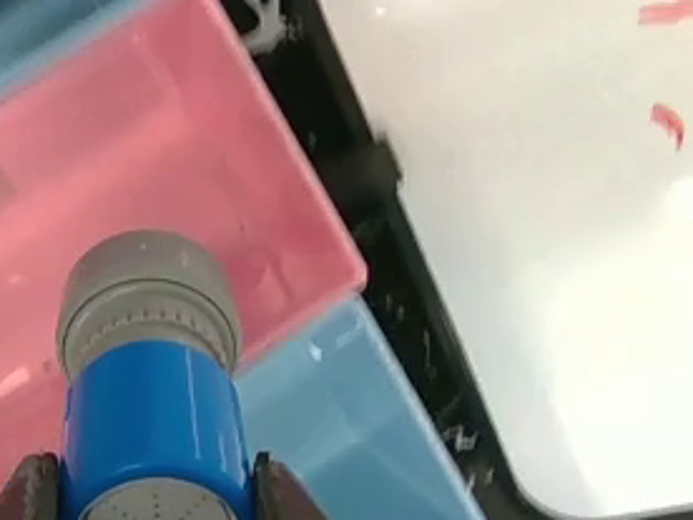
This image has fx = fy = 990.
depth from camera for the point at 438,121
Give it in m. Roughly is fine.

0.26 meters.

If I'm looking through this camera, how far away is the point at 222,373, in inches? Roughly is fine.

6 inches.

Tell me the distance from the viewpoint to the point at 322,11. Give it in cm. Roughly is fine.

25 centimeters.

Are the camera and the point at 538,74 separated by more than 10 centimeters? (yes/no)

Yes.

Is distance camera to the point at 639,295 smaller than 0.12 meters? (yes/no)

No.

